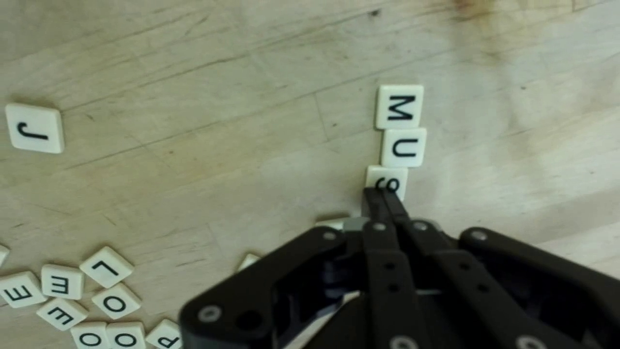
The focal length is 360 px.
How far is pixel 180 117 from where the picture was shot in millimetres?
151

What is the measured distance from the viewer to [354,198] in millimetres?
174

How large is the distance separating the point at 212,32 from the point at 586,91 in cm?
16.1

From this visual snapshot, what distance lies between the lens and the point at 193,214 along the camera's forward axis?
17.2 cm

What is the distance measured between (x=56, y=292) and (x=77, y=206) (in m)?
0.05

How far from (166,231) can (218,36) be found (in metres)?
0.10

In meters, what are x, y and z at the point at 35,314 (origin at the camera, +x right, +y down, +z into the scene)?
(-0.151, 0.076, 0.194)

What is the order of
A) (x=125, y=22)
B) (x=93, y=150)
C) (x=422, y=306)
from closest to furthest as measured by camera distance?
(x=422, y=306) < (x=125, y=22) < (x=93, y=150)

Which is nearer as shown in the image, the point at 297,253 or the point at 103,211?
the point at 297,253

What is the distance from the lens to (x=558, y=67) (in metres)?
0.15

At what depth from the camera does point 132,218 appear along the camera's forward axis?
0.562 ft

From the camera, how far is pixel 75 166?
0.517 ft

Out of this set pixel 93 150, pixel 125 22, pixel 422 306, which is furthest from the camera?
pixel 93 150

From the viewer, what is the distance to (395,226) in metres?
0.13

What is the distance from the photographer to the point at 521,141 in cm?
16.5

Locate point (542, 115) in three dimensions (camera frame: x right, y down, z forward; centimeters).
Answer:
(10.3, -2.7, 16.0)

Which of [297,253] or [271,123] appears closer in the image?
[297,253]

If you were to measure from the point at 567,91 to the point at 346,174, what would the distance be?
0.338 feet

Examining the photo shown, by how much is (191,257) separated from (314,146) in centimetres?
8.7

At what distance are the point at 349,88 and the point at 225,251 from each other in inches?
4.05

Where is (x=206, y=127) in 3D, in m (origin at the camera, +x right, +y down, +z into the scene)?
(-0.046, -0.021, 0.154)

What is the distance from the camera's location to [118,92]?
14.5 centimetres

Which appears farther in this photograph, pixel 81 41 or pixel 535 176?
pixel 535 176
